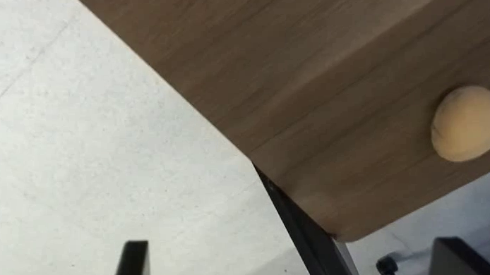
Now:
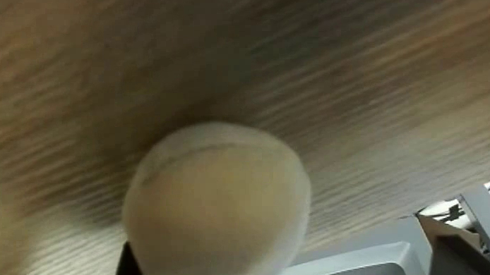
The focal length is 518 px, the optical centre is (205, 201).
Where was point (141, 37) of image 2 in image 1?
[454, 59]
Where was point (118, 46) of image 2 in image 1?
[446, 63]
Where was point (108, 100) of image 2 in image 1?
[439, 83]
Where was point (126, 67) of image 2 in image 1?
[447, 70]
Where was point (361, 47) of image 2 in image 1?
out of view
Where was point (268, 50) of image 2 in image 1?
out of view
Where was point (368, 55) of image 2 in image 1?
out of view
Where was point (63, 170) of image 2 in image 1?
[417, 115]
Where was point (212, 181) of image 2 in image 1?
[481, 105]
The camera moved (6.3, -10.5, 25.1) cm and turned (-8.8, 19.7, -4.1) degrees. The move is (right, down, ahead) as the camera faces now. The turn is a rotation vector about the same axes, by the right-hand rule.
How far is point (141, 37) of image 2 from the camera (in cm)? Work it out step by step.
Same point in image 1: (454, 59)
Lens distortion: small
With the camera's turn undone = (454, 59) rotated by (8.8, -19.7, 4.1) degrees = (277, -1)
Shift in x = 277 - 141 = 136 px
Pixels from centre = 277 - 205 = 72 px
Depth = (focal length × move right - pixels from centre × move ahead) / shift = (518 × 6.3 - 72 × 25.1) / 136 = (3263.4 - 1807.2) / 136 = 1456.2 / 136 = 10.7 cm
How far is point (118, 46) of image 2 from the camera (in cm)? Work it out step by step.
Same point in image 1: (446, 63)
Lens distortion: small
With the camera's turn undone = (446, 63) rotated by (8.8, -19.7, 4.1) degrees = (270, 2)
Shift in x = 270 - 118 = 152 px
Pixels from centre = 270 - 205 = 65 px
Depth = (focal length × move right - pixels from centre × move ahead) / shift = (518 × 6.3 - 65 × 25.1) / 152 = (3263.4 - 1631.5) / 152 = 1631.9 / 152 = 10.7 cm
